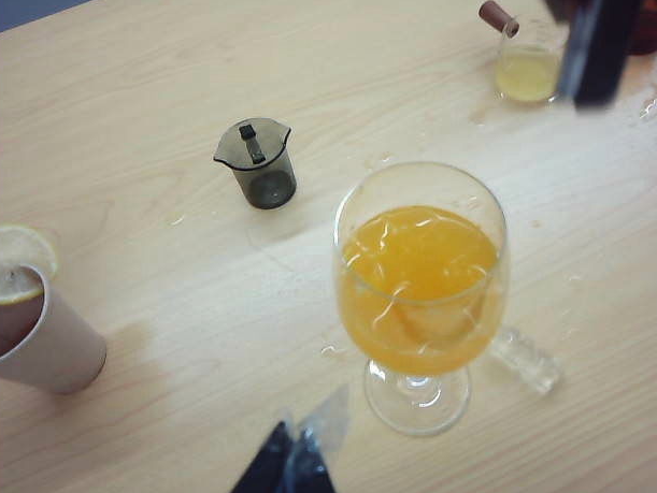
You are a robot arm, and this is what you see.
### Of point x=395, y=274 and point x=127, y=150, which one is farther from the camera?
Point x=127, y=150, I'd say.

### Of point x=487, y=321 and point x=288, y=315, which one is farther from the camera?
Point x=288, y=315, I'd say.

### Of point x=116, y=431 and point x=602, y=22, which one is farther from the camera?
Point x=116, y=431, I'd say.

